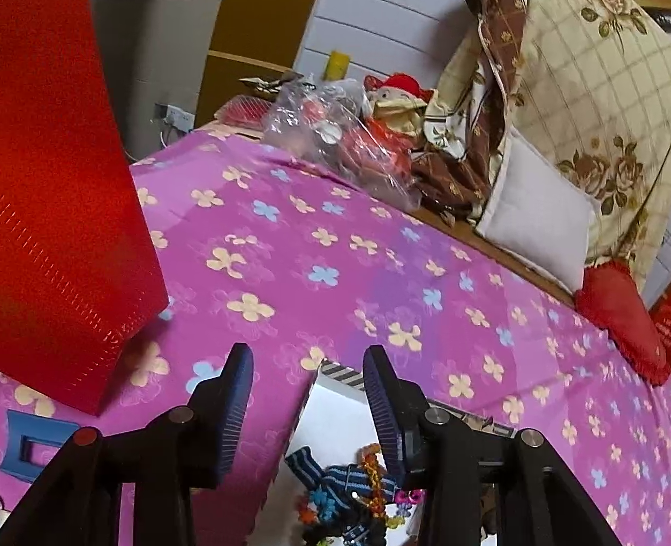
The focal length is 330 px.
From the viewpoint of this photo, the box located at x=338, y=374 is 0.266 m away.
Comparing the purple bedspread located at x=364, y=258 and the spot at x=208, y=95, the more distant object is the spot at x=208, y=95.
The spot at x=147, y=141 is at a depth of 1.240 m.
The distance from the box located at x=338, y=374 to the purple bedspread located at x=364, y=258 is 0.226 m.
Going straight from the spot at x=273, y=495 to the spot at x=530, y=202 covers 0.914 m.
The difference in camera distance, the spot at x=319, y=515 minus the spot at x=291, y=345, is -0.127 m.
